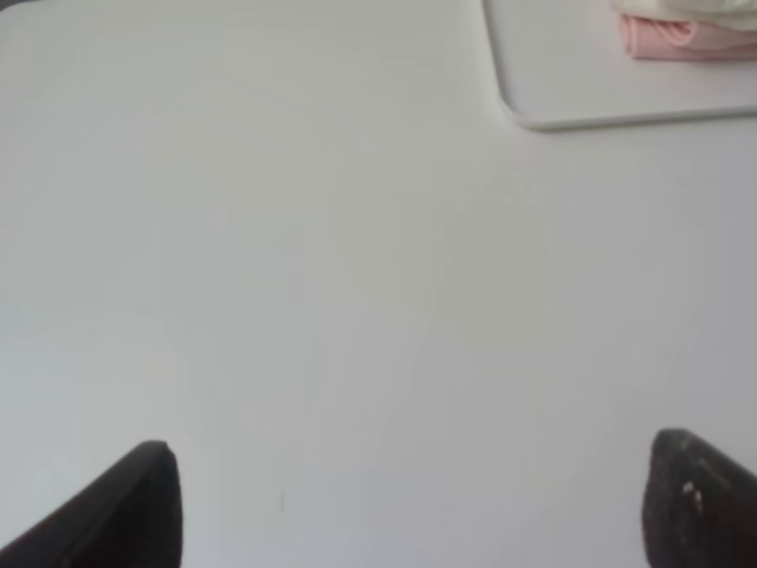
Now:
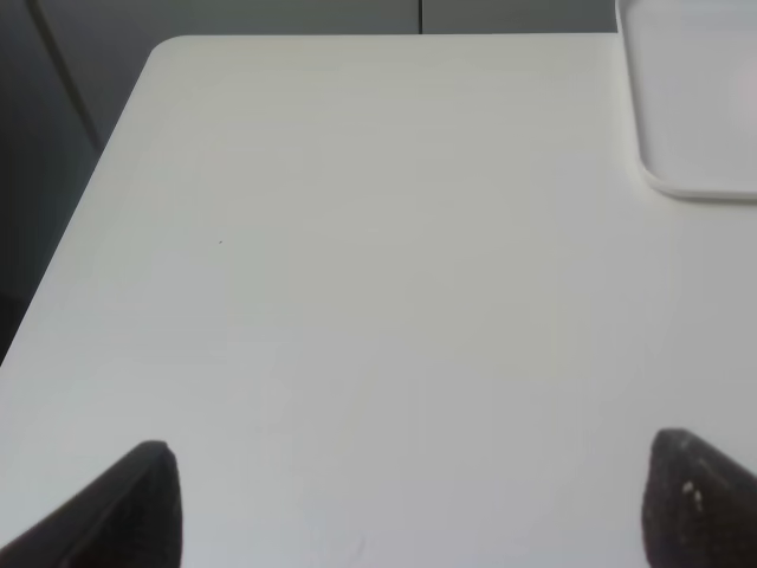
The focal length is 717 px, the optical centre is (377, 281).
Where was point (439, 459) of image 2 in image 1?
[344, 420]
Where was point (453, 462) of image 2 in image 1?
[358, 420]
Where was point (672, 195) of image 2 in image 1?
[532, 129]
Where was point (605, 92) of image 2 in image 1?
[462, 26]
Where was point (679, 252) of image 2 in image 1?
[542, 186]
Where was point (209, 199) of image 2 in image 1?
[79, 188]
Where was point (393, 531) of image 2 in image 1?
[310, 495]
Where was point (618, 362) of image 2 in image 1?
[495, 302]
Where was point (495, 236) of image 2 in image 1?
[372, 191]
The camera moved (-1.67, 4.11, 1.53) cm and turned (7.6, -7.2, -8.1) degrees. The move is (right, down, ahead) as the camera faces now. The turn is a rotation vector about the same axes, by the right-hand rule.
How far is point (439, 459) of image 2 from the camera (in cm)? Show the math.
Same point in image 1: (344, 420)
Lens distortion: small
With the camera's turn undone = (344, 420) rotated by (-7.6, 7.2, 8.1) degrees = (408, 522)
Disparity in y = 522 - 459 = 63 px
Pixels from centre = 522 - 281 = 241 px
Depth = (focal length · move down - pixels from centre · move ahead) / disparity = (717 · 4.11 - 241 · 1.53) / 63 = (2946.87 - 368.73) / 63 = 2578.14 / 63 = 40.9 cm
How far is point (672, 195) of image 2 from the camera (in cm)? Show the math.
Same point in image 1: (532, 129)
Lens distortion: small
With the camera's turn undone = (532, 129) rotated by (-7.6, 7.2, 8.1) degrees = (640, 252)
Disparity in y = 252 - 195 = 57 px
Pixels from centre = 252 - 281 = -29 px
Depth = (focal length · move down - pixels from centre · move ahead) / disparity = (717 · 4.11 - (-29) · 1.53) / 57 = (2946.87 - (-44.37)) / 57 = 2991.24 / 57 = 52.5 cm
